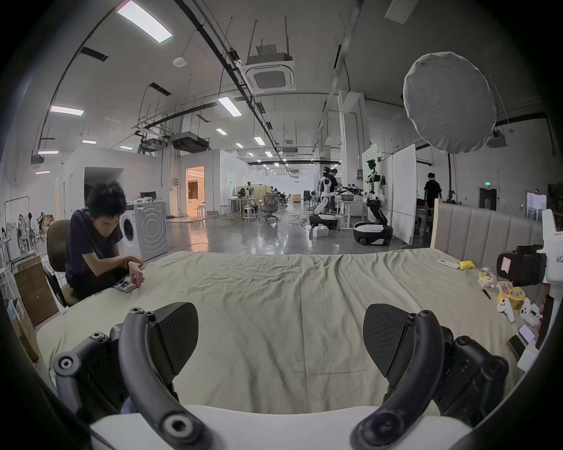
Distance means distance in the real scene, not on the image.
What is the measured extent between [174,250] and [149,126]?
5298 millimetres

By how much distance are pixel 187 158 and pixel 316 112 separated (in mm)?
6043

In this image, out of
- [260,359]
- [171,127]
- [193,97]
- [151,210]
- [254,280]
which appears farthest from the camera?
[171,127]

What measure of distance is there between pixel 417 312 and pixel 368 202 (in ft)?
8.806

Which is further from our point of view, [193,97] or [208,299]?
[193,97]

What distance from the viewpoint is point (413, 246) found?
2414 millimetres

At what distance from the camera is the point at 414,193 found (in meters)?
2.152

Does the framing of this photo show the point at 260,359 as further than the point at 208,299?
No

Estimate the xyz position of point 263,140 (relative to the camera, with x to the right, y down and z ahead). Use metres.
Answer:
(-0.835, -3.990, 7.128)

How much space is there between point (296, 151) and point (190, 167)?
4.914 m

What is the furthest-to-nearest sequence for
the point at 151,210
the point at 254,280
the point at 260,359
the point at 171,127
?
the point at 171,127 > the point at 151,210 > the point at 254,280 > the point at 260,359

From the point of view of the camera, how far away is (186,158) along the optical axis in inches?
256.50

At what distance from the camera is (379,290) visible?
22.22 inches

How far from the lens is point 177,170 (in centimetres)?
642.7

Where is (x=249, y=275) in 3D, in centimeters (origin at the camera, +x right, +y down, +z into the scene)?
(-15.0, 23.5, 75.3)

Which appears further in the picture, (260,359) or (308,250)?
(308,250)

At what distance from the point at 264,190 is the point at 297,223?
2.607 m

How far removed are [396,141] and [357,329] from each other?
27.019 ft

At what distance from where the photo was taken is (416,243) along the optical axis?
260.2 cm

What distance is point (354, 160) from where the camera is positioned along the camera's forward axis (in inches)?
210.20

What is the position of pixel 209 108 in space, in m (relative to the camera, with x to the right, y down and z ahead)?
(-2.913, -4.739, 5.229)

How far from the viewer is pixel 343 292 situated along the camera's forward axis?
58.7cm

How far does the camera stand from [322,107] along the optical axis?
5548mm
